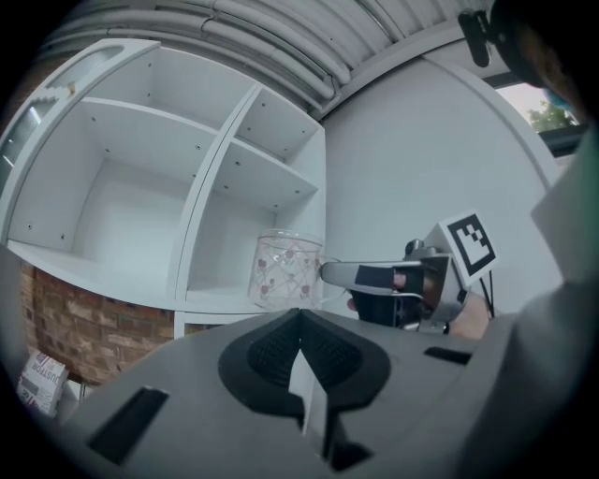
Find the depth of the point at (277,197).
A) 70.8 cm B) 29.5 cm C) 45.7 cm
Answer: C) 45.7 cm
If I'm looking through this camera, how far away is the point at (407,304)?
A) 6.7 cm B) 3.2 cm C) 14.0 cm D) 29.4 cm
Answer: C) 14.0 cm
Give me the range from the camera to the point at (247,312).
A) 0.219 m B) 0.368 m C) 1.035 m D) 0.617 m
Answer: A) 0.219 m
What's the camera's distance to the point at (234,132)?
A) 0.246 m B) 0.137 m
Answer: A) 0.246 m
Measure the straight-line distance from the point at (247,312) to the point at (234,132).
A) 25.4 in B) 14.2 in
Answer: B) 14.2 in
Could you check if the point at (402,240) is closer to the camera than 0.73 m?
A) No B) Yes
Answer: B) Yes
